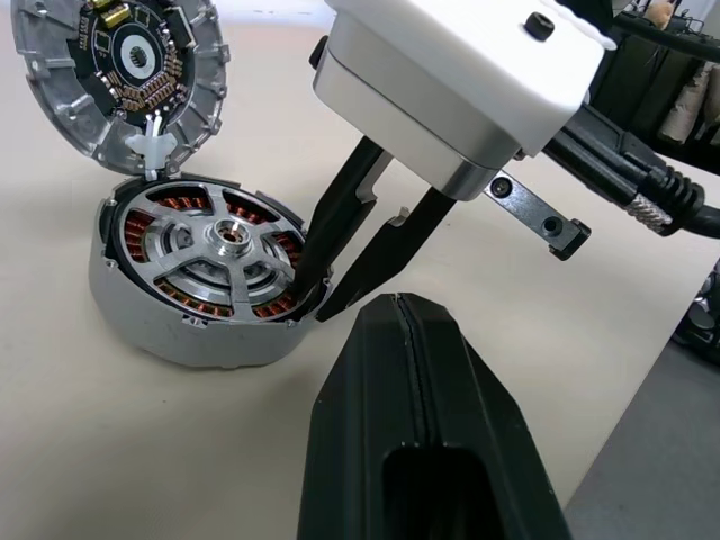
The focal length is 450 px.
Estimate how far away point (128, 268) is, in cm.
14.7
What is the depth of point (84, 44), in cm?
17.2
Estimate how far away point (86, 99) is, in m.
0.18
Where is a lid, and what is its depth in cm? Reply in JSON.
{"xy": [128, 79], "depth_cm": 18.9}
